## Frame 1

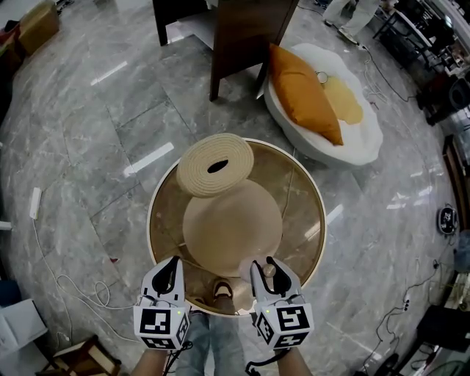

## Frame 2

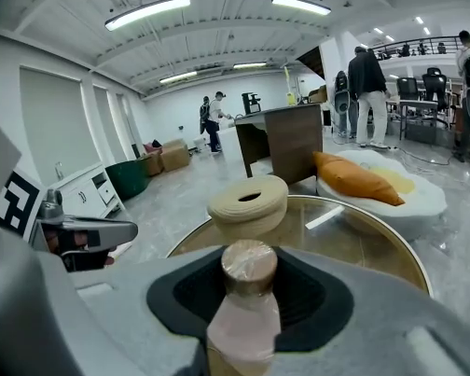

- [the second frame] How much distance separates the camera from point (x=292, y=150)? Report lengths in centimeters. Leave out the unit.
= 89.2
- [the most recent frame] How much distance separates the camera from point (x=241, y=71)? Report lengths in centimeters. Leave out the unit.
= 440.5
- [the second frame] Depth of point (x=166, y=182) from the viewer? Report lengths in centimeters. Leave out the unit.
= 261.0
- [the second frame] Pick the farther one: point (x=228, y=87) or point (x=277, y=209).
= point (x=228, y=87)
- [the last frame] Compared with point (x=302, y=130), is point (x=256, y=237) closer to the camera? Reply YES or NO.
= YES.
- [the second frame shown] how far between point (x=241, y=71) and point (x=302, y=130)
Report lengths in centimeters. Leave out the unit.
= 542.4
